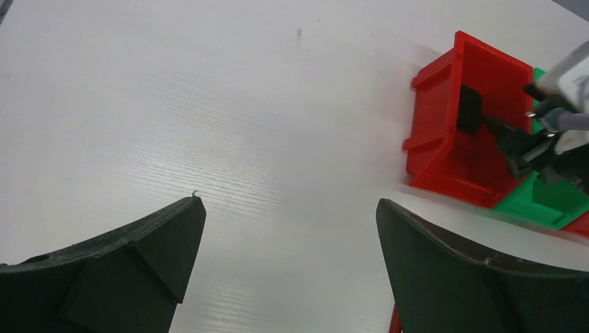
Query: Pixel (197, 91): how much farther than pixel (413, 259), in cm? A rough figure will do.
Result: 21 centimeters
Query: Find the real distance, not the image one, between pixel (62, 30) and pixel (197, 91). Answer in cm. A rough figure will do.
Result: 13 centimeters
Query: Distance of pixel (260, 128) from the lens, in cm? A rough figure will do.
Result: 33 centimeters
Query: What's the range from the camera to pixel (213, 107), in cm? A rough figure will do.
Result: 31 centimeters
